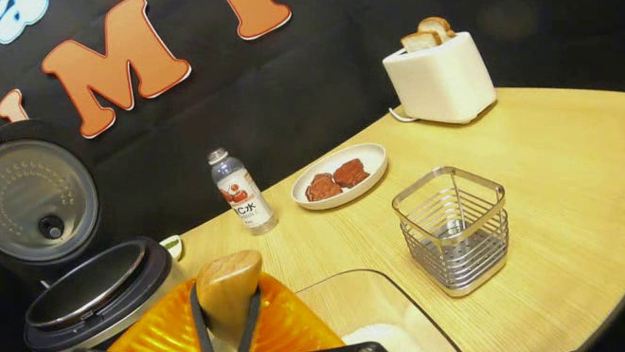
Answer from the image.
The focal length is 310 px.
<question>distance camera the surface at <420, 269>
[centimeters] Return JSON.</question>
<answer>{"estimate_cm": 33.4}</answer>
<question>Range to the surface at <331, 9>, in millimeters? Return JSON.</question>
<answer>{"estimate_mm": 745}</answer>
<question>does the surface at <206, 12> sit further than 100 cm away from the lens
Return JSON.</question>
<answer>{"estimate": false}</answer>
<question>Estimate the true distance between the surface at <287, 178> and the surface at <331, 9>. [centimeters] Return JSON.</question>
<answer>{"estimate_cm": 56.1}</answer>
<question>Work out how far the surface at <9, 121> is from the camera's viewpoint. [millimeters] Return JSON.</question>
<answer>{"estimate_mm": 547}</answer>
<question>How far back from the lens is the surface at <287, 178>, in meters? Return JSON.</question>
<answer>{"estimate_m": 0.843}</answer>
